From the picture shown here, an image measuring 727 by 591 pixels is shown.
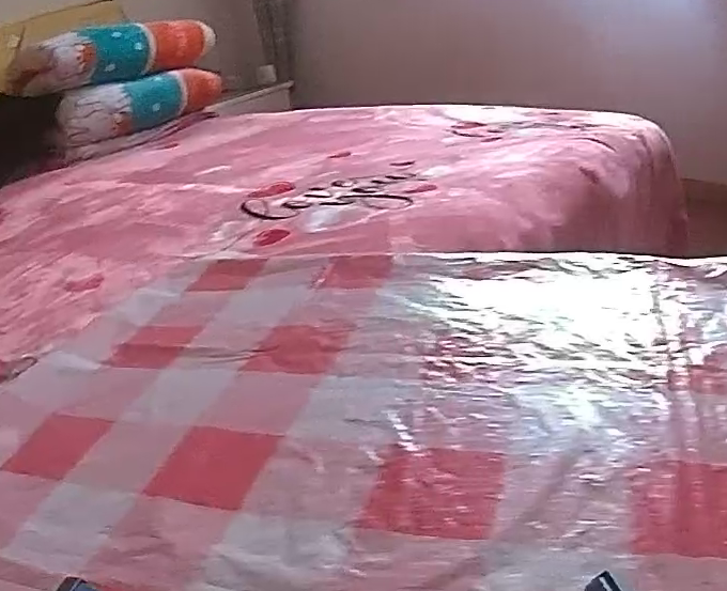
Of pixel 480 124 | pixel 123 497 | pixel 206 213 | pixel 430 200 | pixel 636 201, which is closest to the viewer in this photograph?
pixel 123 497

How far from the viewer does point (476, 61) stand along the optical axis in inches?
103.47

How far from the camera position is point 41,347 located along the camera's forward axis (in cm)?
72.8

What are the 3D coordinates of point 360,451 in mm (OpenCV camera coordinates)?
(-1, 73, 305)

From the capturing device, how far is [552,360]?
354mm

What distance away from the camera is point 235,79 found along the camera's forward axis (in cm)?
299.1

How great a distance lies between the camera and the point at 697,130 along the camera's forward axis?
7.347 feet

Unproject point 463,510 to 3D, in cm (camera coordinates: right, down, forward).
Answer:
(4.2, 8.7, 25.8)

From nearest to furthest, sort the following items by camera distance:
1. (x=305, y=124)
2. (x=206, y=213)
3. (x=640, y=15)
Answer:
1. (x=206, y=213)
2. (x=305, y=124)
3. (x=640, y=15)

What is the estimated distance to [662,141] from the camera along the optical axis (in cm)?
144.3

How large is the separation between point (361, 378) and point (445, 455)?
8.6 cm

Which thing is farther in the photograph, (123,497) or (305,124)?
(305,124)

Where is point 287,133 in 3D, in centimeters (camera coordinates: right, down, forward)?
(-20.0, -43.8, 171.9)

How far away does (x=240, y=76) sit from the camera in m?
3.02

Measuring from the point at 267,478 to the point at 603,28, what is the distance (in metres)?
2.50

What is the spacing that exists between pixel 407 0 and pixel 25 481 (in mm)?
2776

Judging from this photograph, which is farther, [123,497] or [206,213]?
[206,213]

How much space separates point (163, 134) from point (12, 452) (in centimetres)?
195.4

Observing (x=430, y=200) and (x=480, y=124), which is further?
(x=480, y=124)

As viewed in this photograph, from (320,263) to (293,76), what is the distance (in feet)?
9.17

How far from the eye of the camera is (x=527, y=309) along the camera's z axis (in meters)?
0.41

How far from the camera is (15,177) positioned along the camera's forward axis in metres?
1.89

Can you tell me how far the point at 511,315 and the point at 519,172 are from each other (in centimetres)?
67.6
